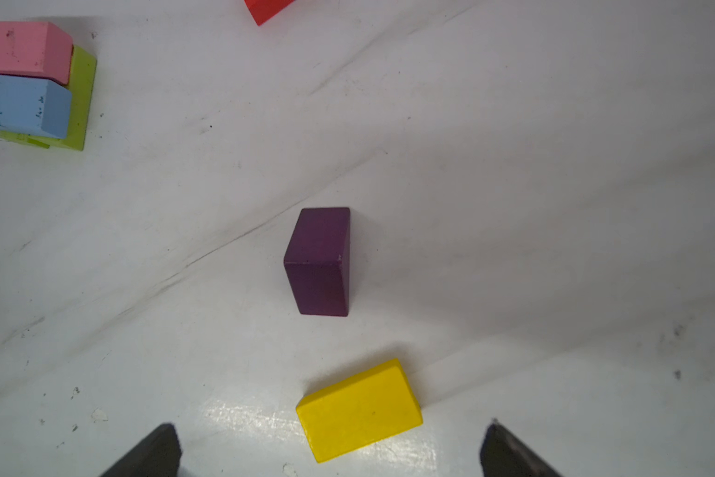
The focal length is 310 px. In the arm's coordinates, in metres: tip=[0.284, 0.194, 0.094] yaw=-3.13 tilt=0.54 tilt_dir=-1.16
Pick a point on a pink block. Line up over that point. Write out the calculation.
Pink block: at (28, 49)
Spot straight below the gripper: (358, 362)
Error right in the image ~ -0.197 m
Error up in the image ~ 0.177 m
Image right, in the arm's axes = (cos(yaw), sin(yaw)) = (cos(-3.13), sin(-3.13)) = (-1.000, -0.012)
Image up, in the arm's axes = (-sin(yaw), cos(yaw)) = (0.012, -1.000)
Move = error right * image right + error up * image up = -0.197 * (-1.000, -0.012) + 0.177 * (0.012, -1.000) = (0.199, -0.175) m
Target = tip + move = (0.284, 0.194) + (0.199, -0.175) = (0.483, 0.019) m
Length of the move = sqrt(0.199**2 + (-0.175)**2) = 0.265 m
Lined up already (within 0.02 m)? 0.265 >= 0.02, so no
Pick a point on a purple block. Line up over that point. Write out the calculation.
Purple block: at (315, 260)
Spot straight below the gripper: (358, 362)
Error right in the image ~ -0.016 m
Error up in the image ~ 0.053 m
Image right, in the arm's axes = (cos(yaw), sin(yaw)) = (cos(-3.13), sin(-3.13)) = (-1.000, -0.012)
Image up, in the arm's axes = (-sin(yaw), cos(yaw)) = (0.012, -1.000)
Move = error right * image right + error up * image up = -0.016 * (-1.000, -0.012) + 0.053 * (0.012, -1.000) = (0.017, -0.053) m
Target = tip + move = (0.284, 0.194) + (0.017, -0.053) = (0.301, 0.141) m
Length of the move = sqrt(0.017**2 + (-0.053)**2) = 0.056 m
Lined up already (within 0.02 m)? 0.056 >= 0.02, so no
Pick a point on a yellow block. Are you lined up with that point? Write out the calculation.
Yellow block: at (365, 409)
Spot straight below the gripper: (358, 362)
Error right in the image ~ 0.006 m
Error up in the image ~ -0.018 m
Image right, in the arm's axes = (cos(yaw), sin(yaw)) = (cos(-3.13), sin(-3.13)) = (-1.000, -0.012)
Image up, in the arm's axes = (-sin(yaw), cos(yaw)) = (0.012, -1.000)
Move = error right * image right + error up * image up = 0.006 * (-1.000, -0.012) + (-0.018) * (0.012, -1.000) = (-0.006, 0.018) m
Target = tip + move = (0.284, 0.194) + (-0.006, 0.018) = (0.278, 0.212) m
Length of the move = sqrt((-0.006)**2 + 0.018**2) = 0.019 m
Lined up (within 0.02 m)? 0.019 < 0.02, so yes
